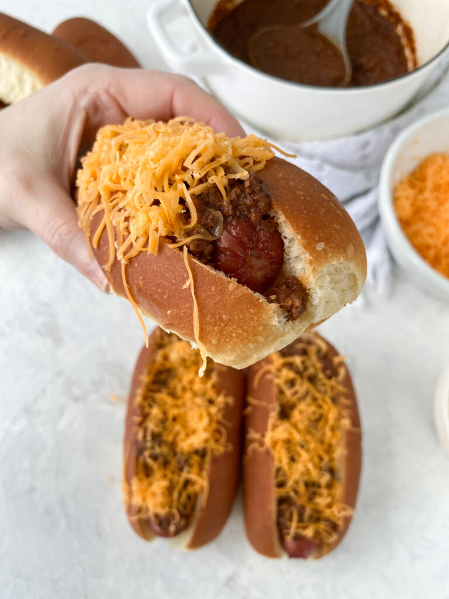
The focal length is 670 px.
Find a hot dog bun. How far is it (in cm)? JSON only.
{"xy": [231, 300], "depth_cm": 22.8}
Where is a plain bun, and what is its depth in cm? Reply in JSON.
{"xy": [96, 42], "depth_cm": 39.8}
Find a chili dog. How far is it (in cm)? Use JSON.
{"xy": [216, 235], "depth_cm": 23.2}
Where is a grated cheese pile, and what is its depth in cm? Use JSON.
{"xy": [157, 185], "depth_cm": 22.8}
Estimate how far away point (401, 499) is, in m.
0.374
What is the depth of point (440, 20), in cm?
32.3
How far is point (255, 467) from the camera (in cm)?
34.6
